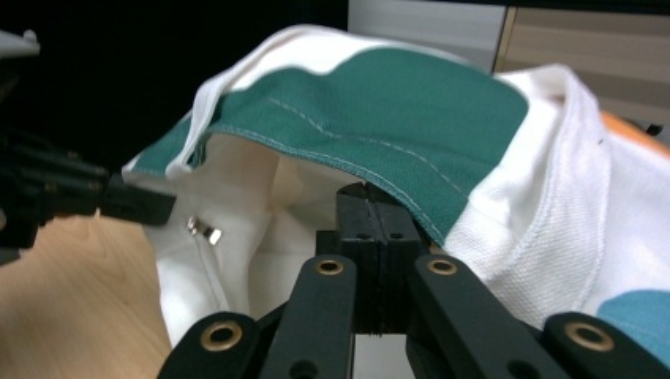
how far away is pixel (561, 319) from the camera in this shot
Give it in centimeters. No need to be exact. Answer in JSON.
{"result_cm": 6}
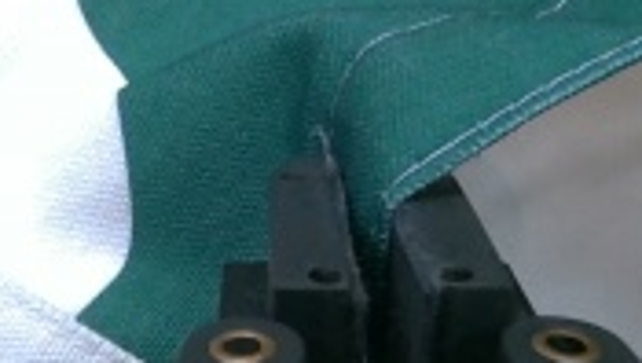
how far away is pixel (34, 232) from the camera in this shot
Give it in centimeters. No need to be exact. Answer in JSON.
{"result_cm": 11}
